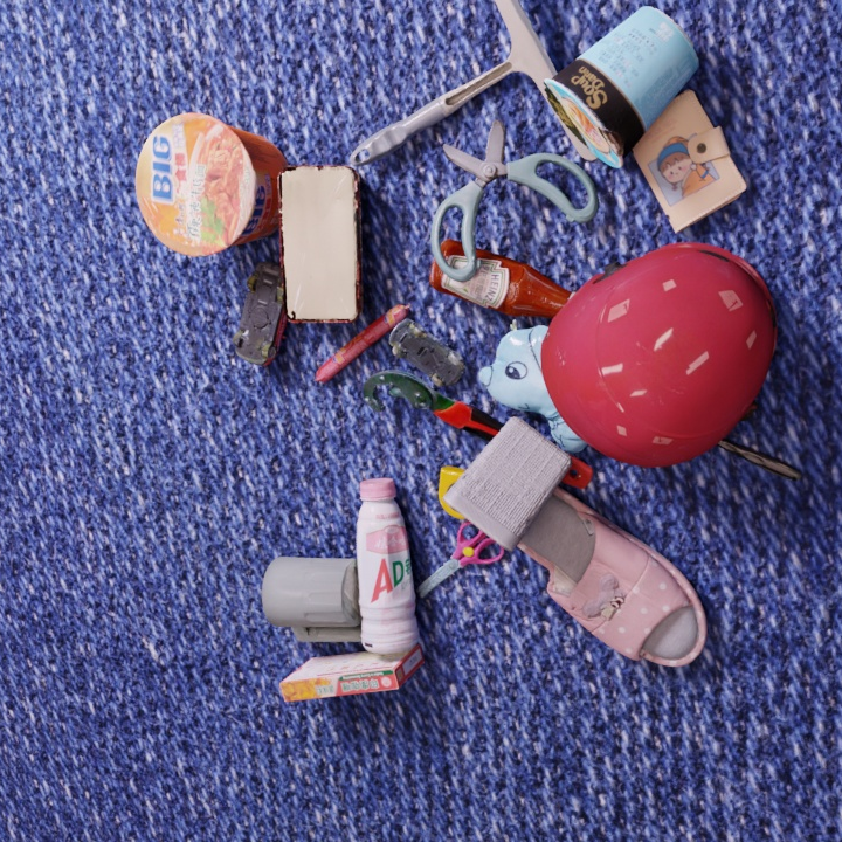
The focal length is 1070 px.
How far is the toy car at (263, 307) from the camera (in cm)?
124.0
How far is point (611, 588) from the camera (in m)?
1.126
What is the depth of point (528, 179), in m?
1.079
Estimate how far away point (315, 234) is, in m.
1.126
